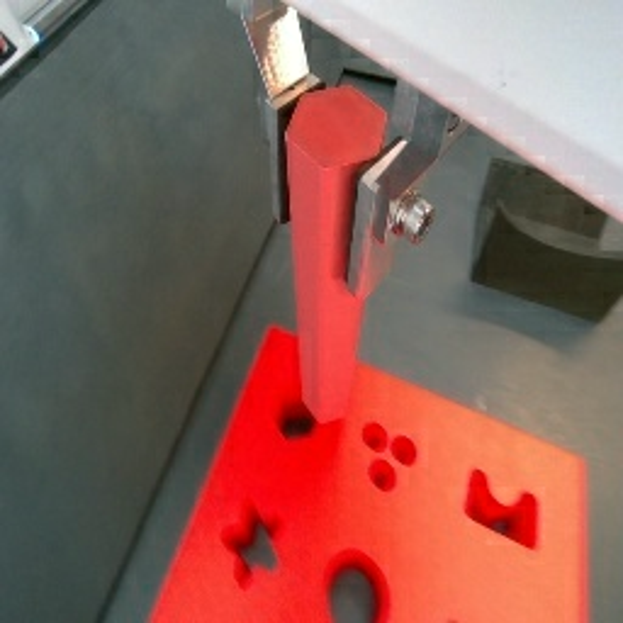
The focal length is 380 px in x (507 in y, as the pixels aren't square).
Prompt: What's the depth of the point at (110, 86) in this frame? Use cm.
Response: 30.8 cm.

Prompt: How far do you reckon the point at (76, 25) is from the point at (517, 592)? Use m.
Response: 0.428 m.

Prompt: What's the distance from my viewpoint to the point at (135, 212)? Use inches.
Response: 12.2 in.

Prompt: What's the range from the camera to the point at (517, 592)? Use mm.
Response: 219 mm.

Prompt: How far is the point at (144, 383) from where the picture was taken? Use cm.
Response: 30.0 cm.

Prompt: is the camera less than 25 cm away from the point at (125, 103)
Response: No.

